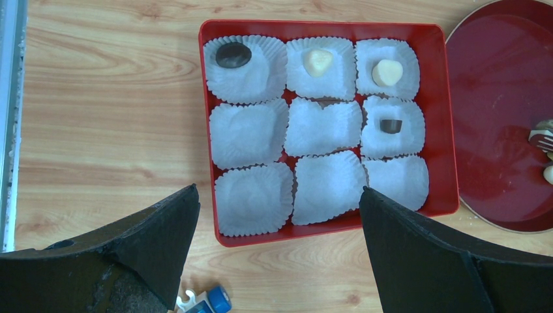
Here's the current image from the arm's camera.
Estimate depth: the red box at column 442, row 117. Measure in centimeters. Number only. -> 30.5
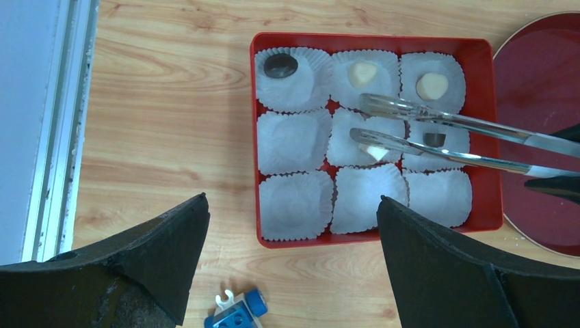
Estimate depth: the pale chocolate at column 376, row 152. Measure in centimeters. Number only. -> 32.1
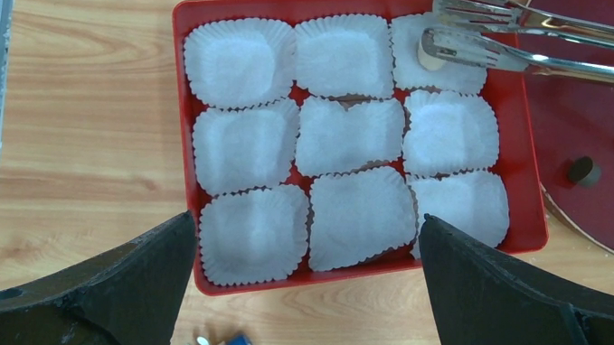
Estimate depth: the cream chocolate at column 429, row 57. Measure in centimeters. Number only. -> 31.8
